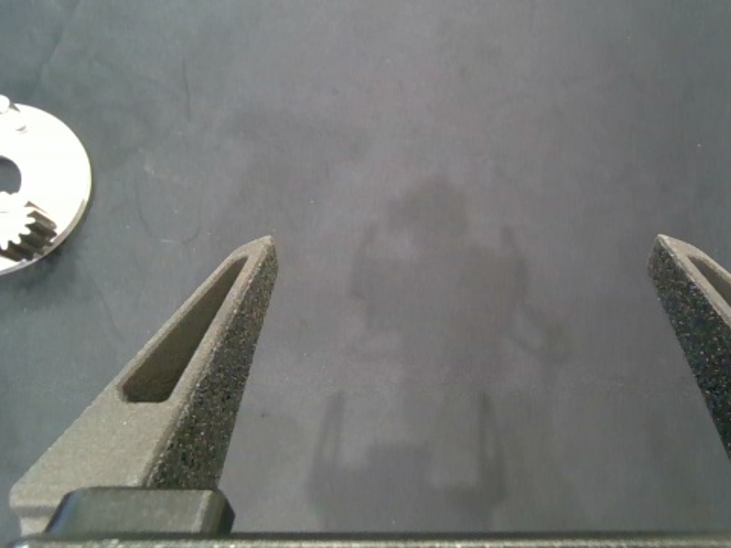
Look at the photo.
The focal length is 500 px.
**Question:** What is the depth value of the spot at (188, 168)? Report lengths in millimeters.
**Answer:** 397 mm

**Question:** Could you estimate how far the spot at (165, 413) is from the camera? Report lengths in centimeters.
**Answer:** 7.8 cm

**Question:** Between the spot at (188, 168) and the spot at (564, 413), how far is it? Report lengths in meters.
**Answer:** 0.335 m

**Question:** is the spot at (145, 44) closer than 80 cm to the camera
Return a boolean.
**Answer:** True

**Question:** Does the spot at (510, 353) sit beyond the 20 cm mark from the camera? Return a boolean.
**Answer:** True

